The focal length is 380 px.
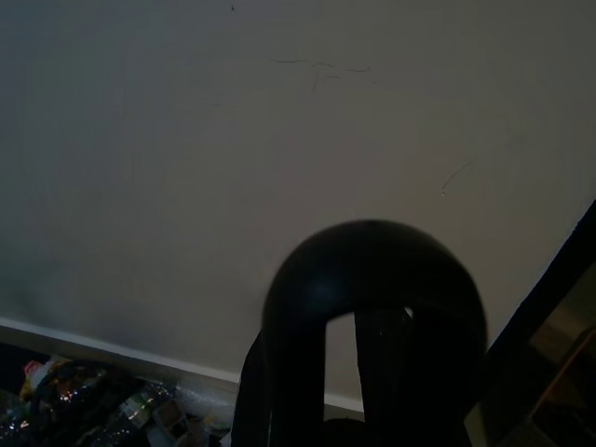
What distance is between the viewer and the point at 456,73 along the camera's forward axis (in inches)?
9.61

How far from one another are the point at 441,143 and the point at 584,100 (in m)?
0.09

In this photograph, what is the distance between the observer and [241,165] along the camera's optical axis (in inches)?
13.10

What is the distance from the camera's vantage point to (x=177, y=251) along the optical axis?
43.5 cm

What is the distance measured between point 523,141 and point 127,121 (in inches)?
12.40

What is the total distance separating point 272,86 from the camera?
0.28 meters

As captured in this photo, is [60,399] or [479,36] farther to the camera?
[60,399]

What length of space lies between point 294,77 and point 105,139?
19.4 cm

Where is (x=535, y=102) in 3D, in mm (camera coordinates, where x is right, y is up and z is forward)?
(156, 76, 245)

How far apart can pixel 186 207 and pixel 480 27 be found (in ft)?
0.95

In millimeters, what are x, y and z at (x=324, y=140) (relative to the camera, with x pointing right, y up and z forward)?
(22, 62, 298)

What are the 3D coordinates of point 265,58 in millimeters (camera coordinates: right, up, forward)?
(-21, 112, 265)

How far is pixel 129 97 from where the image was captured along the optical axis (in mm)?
312

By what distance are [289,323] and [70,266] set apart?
1.791ft

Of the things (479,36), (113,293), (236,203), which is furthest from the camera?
(113,293)

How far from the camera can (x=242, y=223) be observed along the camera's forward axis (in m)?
0.38

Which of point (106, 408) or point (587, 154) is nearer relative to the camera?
point (587, 154)

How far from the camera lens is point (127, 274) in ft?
1.61

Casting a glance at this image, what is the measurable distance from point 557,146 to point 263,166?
8.68 inches

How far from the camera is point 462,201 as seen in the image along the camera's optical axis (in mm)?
306

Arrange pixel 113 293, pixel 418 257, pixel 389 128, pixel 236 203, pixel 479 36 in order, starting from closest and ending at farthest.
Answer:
pixel 418 257, pixel 479 36, pixel 389 128, pixel 236 203, pixel 113 293

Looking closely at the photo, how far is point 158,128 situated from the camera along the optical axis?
0.33m
